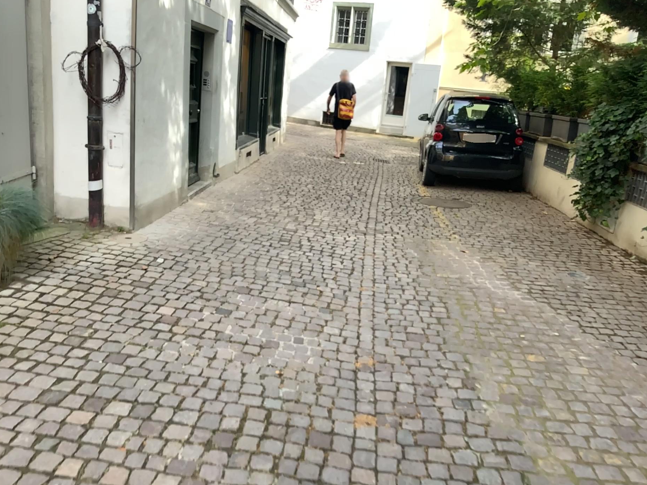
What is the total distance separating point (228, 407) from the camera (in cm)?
248

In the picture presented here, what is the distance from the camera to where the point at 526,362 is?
318cm

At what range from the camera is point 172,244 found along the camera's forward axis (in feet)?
15.1

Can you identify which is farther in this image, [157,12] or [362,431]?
[157,12]

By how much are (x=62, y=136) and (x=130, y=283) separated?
1.80m

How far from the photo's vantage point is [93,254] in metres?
4.15

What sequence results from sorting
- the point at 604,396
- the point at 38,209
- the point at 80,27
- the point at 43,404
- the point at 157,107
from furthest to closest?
the point at 157,107
the point at 80,27
the point at 38,209
the point at 604,396
the point at 43,404

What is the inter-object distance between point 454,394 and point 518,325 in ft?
3.72

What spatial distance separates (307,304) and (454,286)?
4.40ft

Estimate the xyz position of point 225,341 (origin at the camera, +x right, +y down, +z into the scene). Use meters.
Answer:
(-0.54, 0.54, 3.08)

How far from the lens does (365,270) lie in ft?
15.3

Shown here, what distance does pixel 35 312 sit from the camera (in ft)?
10.2

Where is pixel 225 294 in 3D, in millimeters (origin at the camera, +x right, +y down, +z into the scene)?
(-652, 344, 3747)

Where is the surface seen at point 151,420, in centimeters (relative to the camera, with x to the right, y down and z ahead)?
(-71, 73, 232)

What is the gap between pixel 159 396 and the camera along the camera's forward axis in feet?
8.17

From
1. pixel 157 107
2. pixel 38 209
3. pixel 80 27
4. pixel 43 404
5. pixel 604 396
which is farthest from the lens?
pixel 157 107

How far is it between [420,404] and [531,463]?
1.81 feet

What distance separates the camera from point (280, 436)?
2325 millimetres

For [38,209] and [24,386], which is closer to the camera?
[24,386]

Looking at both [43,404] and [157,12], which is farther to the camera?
[157,12]

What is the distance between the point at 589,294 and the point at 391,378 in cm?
235

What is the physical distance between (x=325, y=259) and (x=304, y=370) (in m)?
1.98

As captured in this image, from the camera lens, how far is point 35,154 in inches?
177
